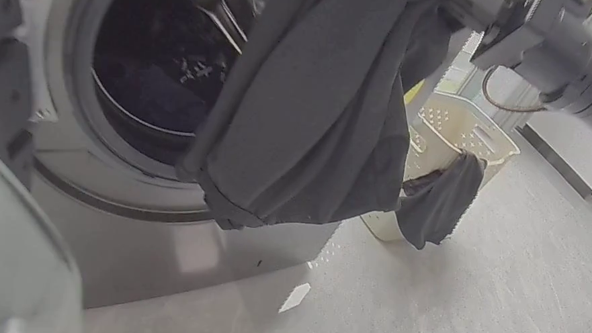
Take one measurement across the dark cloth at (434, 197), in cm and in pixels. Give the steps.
Real size ≈ 24.7 cm
Edge pixels: (406, 240), (464, 153)
Size in the image = √((464 - 406)² + (240 - 153)²) = 105 px
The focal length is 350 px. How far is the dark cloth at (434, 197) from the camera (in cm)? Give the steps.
Distance from the camera = focal length × real size / size in the image = 350 × 24.7 / 105 = 82.3 cm
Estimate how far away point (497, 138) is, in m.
1.02
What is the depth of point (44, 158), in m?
0.28
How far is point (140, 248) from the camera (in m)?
0.45
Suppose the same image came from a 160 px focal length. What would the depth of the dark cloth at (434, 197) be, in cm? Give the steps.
Distance from the camera = focal length × real size / size in the image = 160 × 24.7 / 105 = 37.6 cm
